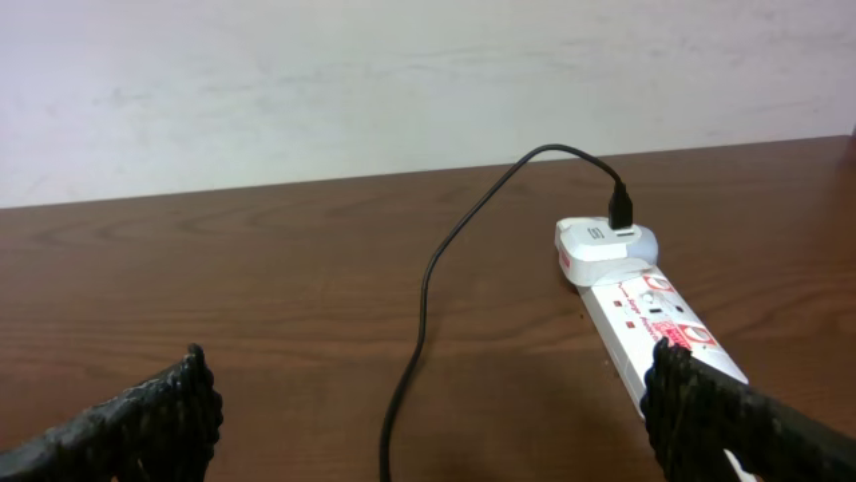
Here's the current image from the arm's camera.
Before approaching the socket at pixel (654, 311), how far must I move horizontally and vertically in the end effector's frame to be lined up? The gripper should go 163mm right and 103mm down.
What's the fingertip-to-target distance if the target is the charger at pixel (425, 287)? 292mm in a straight line.
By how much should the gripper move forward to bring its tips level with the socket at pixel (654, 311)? Close to 188mm.
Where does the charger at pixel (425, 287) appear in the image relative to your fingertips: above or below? The charger at pixel (425, 287) appears above the fingertips in the image.
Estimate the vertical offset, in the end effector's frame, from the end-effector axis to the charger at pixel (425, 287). The gripper should go 128mm down.
